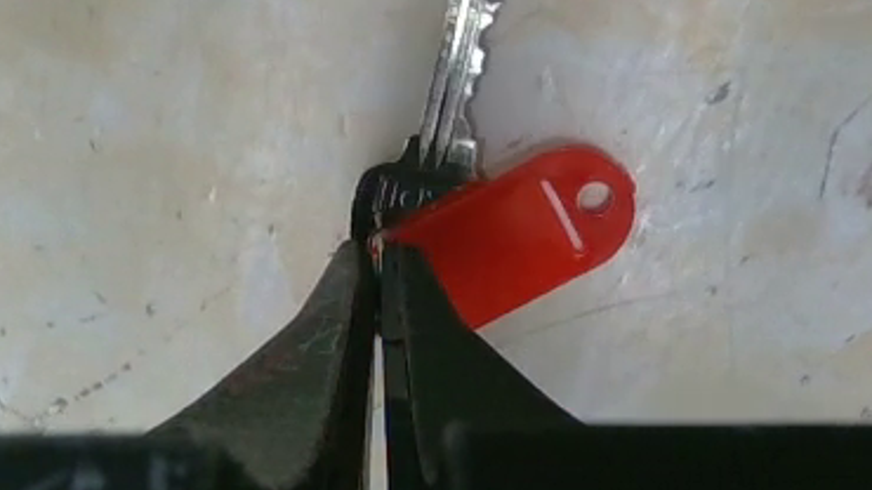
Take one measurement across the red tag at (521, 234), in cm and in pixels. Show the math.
Actual size ≈ 2.1 cm
Edge pixels: (494, 180), (549, 290)
Size in pixels = √((549 − 494)² + (290 − 180)²) = 123 px
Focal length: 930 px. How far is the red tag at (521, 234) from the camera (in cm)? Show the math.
Depth = focal length × actual size ÷ size in pixels = 930 × 2.1 ÷ 123 = 15.9 cm
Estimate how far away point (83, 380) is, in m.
0.17
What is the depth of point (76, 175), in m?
0.16
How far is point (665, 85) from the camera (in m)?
0.15
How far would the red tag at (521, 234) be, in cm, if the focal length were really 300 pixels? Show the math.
Depth = focal length × actual size ÷ size in pixels = 300 × 2.1 ÷ 123 = 5.1 cm
